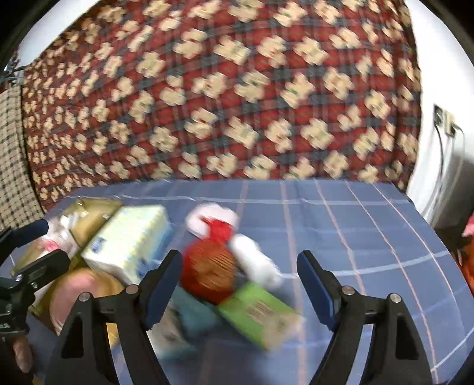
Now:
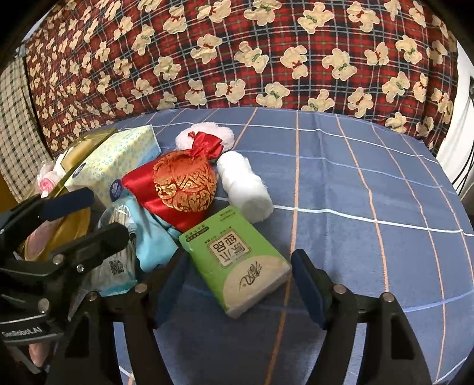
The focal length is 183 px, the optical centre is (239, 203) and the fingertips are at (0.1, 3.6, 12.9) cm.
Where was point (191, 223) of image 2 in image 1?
[222, 297]
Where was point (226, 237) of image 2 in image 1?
[256, 305]
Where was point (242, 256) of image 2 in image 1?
[270, 315]
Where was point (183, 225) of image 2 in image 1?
[216, 299]
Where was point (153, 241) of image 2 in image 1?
[196, 314]
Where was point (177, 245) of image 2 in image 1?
[215, 314]
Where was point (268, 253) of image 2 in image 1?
[287, 311]
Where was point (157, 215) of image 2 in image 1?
[196, 294]
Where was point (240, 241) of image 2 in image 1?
[266, 306]
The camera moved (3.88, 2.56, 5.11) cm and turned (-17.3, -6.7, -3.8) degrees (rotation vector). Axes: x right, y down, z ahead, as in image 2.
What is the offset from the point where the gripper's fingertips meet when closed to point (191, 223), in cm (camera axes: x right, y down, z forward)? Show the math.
In image 1: (222, 297)
Lens distortion: large, but it has little effect on this depth
With the camera's turn undone = (222, 297) rotated by (17.3, 6.7, 3.8) degrees = (240, 234)
Parallax in x = 240 − 191 = 49 px
Pixels from centre = 240 − 239 = 1 px
Depth = (focal length × move right − pixels from centre × move ahead) ÷ parallax = (183 × 3.88 − 1 × 5.11) ÷ 49 = (710.04 − 5.11) ÷ 49 = 704.93 ÷ 49 = 14.4 cm
Right of the camera = (x − centre x) × depth ÷ focal length = (191 − 239) × 14.4 ÷ 183 = -3.8 cm
Down from the camera = (y − centre y) × depth ÷ focal length = (223 − 203) × 14.4 ÷ 183 = 1.6 cm
From the fingertips = (right, down, depth) − fingertips = (-3.8, 1.6, 14.4) − (0.1, 3.6, 12.9) = (-3.9, -2.0, 1.5) cm
Is that point where the fingertips would close? no
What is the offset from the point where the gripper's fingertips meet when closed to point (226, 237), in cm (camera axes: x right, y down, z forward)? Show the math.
In image 1: (256, 305)
Lens distortion: large, but it has little effect on this depth
With the camera's turn undone = (256, 305) rotated by (17.3, 6.7, 3.8) degrees = (270, 244)
Parallax in x = 270 − 226 = 44 px
Pixels from centre = 270 − 239 = 31 px
Depth = (focal length × move right − pixels from centre × move ahead) ÷ parallax = (183 × 3.88 − 31 × 5.11) ÷ 44 = (710.04 − 158.41) ÷ 44 = 551.63 ÷ 44 = 12.5 cm
Right of the camera = (x − centre x) × depth ÷ focal length = (226 − 239) × 12.5 ÷ 183 = -0.9 cm
Down from the camera = (y − centre y) × depth ÷ focal length = (237 − 203) × 12.5 ÷ 183 = 2.3 cm
From the fingertips = (right, down, depth) − fingertips = (-0.9, 2.3, 12.5) − (0.1, 3.6, 12.9) = (-1.0, -1.3, -0.4) cm
Is that point where the fingertips would close? maybe
